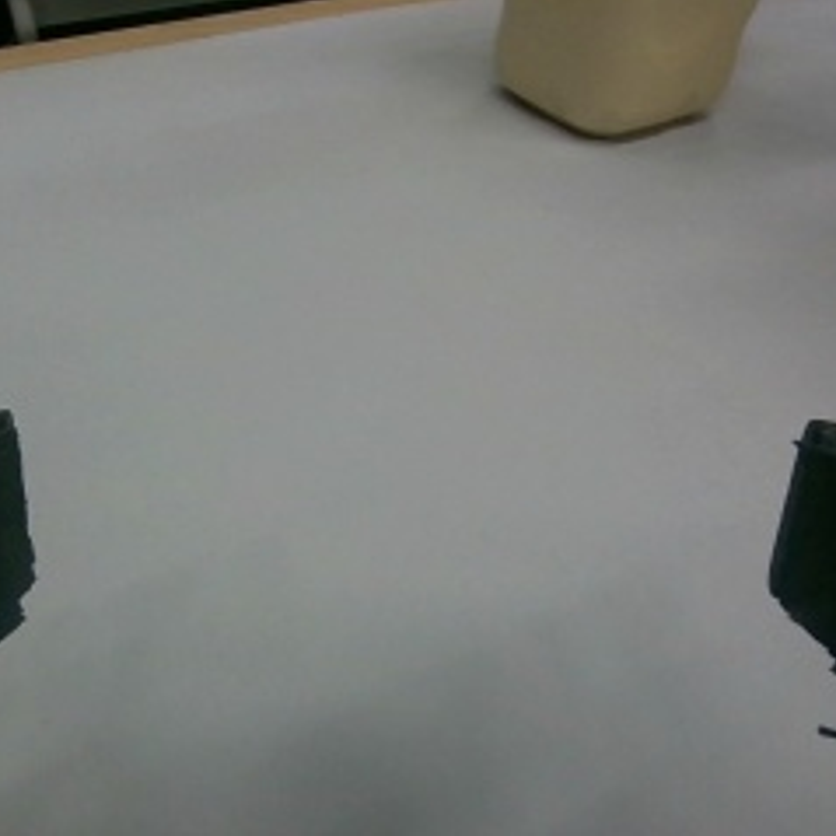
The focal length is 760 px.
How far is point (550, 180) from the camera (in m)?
0.29
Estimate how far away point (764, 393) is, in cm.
20.9
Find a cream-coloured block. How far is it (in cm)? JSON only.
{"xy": [620, 61], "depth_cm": 29.2}
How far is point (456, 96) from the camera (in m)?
0.35
